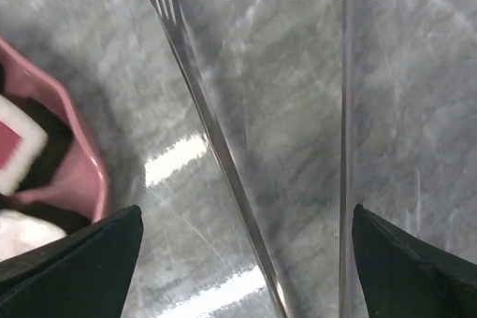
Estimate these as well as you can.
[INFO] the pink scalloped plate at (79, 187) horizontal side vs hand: Left
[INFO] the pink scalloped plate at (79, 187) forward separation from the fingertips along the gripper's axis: 4.0 centimeters
